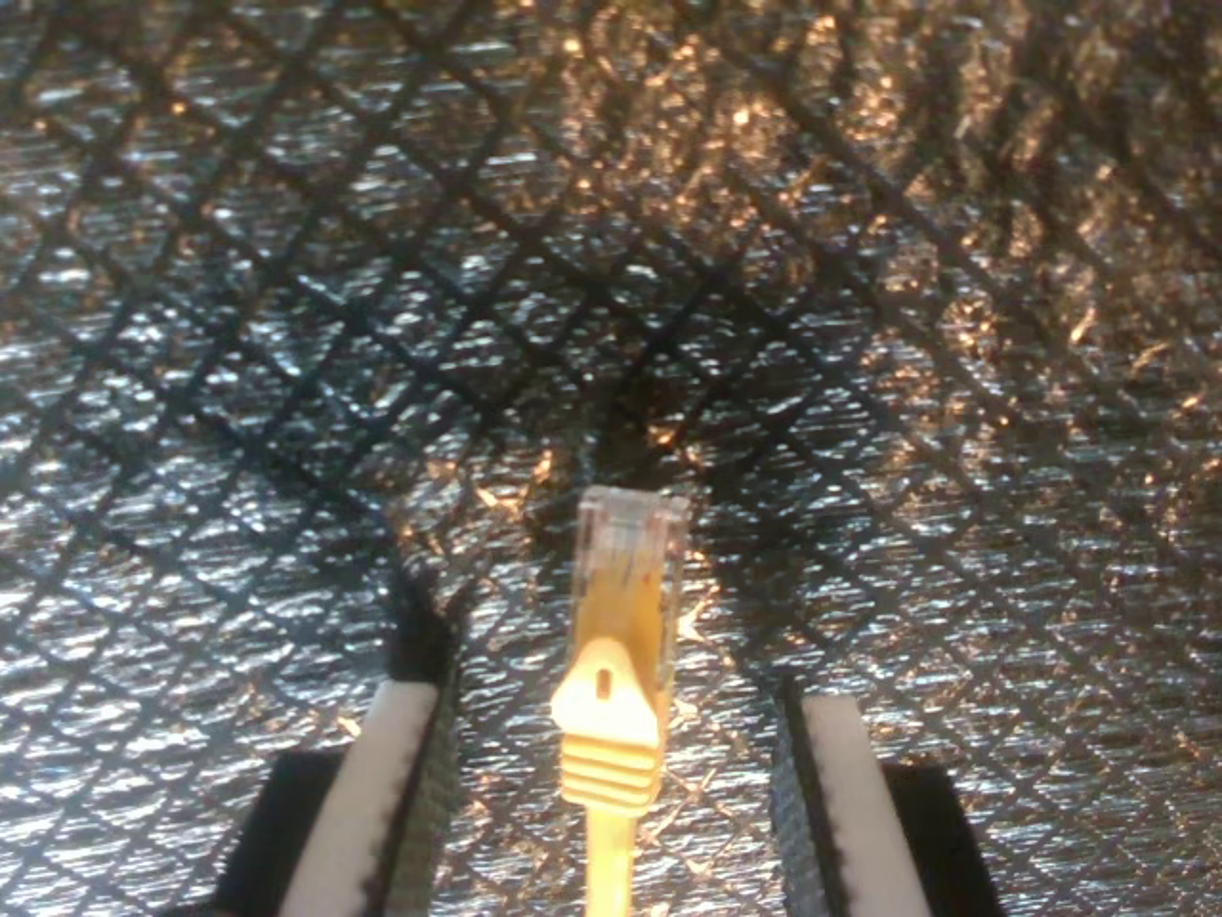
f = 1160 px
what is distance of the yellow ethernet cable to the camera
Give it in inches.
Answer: 5.1 inches
